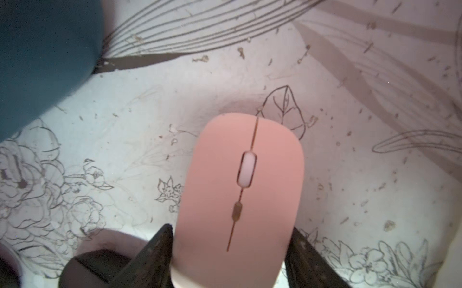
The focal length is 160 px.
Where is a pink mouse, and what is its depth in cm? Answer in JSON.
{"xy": [241, 196], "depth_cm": 7.6}
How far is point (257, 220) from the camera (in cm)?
7.6
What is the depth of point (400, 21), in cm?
8.1
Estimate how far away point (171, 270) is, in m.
0.080
